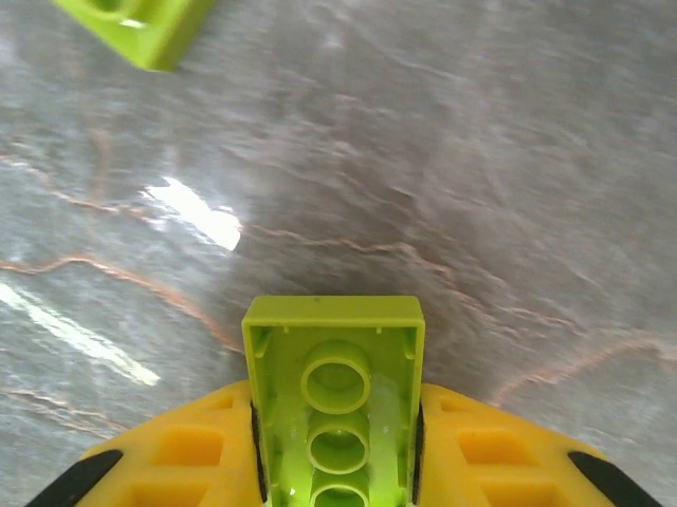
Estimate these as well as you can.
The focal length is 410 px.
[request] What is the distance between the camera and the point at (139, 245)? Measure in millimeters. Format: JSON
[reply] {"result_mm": 84}
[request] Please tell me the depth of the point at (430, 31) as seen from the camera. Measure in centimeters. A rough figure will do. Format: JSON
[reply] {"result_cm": 7}
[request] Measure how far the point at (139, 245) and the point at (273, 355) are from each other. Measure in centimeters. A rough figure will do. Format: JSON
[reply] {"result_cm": 4}
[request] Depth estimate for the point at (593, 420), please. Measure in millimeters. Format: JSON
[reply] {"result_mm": 94}
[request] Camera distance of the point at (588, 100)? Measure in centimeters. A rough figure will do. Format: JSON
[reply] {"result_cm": 7}
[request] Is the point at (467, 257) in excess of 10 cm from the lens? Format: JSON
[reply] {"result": false}
